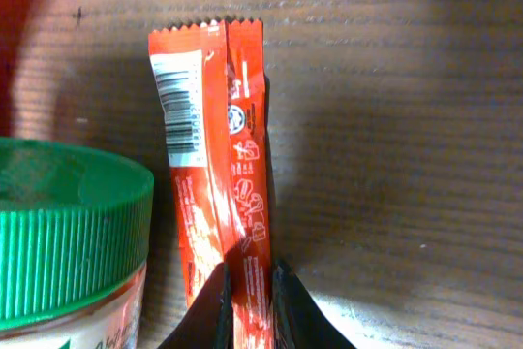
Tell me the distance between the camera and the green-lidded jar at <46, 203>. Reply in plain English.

I'd estimate 6.6 centimeters.

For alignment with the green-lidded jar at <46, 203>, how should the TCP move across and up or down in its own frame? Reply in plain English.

4.1 centimeters to the left and 3.8 centimeters up.

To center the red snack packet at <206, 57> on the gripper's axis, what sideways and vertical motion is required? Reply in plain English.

Approximately 1.1 centimeters to the left and 6.4 centimeters up.

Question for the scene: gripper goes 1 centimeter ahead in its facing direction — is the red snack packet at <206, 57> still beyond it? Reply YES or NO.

YES.

